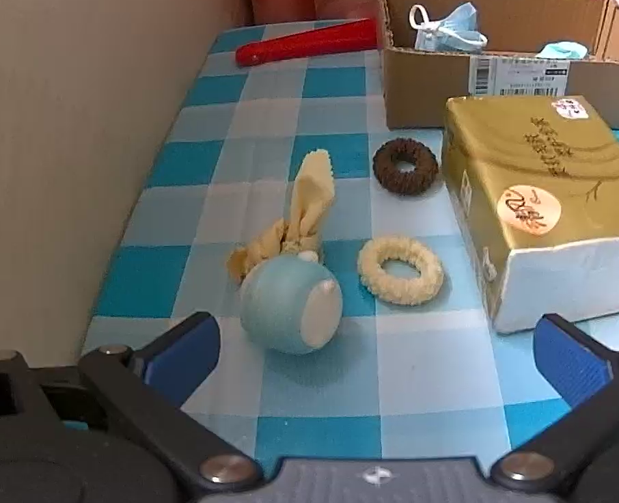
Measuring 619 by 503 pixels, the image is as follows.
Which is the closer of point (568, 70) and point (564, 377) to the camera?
point (564, 377)

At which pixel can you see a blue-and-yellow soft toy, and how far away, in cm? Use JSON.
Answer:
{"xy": [291, 286], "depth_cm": 22.3}

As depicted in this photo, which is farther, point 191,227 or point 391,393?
point 191,227

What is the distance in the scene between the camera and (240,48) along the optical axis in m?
0.48

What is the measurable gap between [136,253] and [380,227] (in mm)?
155

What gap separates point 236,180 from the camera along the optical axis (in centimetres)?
35.1

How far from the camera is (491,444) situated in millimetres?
201

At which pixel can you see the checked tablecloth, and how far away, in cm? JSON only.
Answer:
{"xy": [274, 95], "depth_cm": 42.9}

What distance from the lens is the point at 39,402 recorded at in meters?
0.08

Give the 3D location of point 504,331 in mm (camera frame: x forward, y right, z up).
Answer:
(235, 95, -41)

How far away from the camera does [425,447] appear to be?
20.6 cm

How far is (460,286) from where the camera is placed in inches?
10.43

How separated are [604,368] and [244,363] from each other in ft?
0.60

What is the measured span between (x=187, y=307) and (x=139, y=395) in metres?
0.20

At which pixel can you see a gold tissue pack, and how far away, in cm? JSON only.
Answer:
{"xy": [554, 197], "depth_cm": 21.5}

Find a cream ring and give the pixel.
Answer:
(400, 270)

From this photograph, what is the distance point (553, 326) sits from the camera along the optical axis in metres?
0.12

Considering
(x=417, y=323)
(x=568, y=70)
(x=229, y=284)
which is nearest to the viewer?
(x=417, y=323)

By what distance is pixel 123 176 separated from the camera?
1.087 feet

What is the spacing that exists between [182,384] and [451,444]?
13.4 centimetres

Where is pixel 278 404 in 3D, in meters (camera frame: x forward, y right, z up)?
(0.230, -0.016, -0.072)

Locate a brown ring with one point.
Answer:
(405, 165)
